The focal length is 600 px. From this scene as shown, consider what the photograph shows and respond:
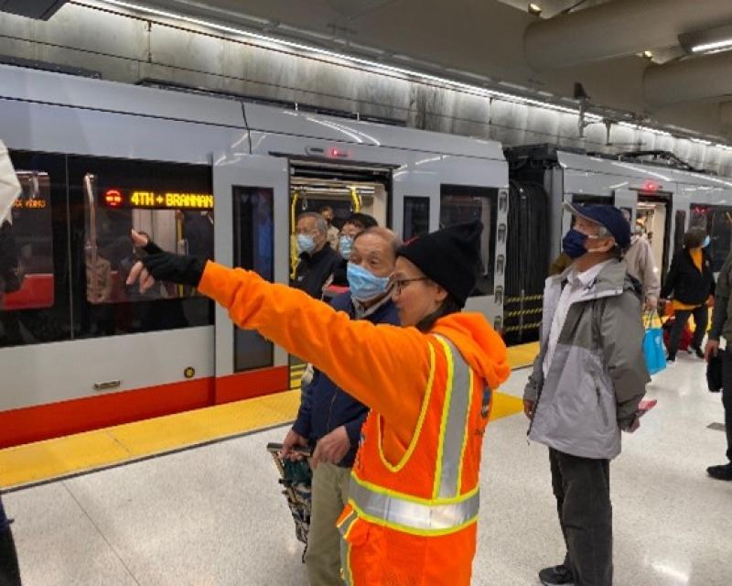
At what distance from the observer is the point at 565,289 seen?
8.04ft

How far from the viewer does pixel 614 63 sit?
469 inches

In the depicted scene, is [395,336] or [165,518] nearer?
[395,336]

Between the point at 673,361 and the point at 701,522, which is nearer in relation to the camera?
the point at 701,522

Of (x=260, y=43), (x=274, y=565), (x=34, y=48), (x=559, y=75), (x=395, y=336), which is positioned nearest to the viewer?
(x=395, y=336)

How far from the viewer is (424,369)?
1.19m

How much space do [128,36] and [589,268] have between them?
6086mm

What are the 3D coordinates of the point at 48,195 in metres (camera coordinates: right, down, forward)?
(-1.96, -0.60, 3.68)

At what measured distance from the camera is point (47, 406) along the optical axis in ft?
12.3

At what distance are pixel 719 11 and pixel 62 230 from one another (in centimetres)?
770

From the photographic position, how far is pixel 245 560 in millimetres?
2732

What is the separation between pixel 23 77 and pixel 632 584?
4.28m

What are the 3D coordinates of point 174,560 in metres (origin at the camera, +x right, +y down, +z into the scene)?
(-0.87, 1.21, 2.71)

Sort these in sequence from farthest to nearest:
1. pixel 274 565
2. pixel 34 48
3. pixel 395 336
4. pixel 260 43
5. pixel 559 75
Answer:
pixel 559 75
pixel 260 43
pixel 34 48
pixel 274 565
pixel 395 336

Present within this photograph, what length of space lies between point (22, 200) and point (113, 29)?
3669 millimetres

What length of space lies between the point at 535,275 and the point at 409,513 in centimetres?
665

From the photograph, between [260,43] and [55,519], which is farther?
[260,43]

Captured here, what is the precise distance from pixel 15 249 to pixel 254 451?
6.31ft

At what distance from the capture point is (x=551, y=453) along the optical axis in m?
2.56

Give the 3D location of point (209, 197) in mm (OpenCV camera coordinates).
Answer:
(-1152, -706, 4402)

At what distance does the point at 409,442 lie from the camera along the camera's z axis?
1262 millimetres

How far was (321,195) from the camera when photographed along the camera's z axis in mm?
7160

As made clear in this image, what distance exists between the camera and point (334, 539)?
6.93ft
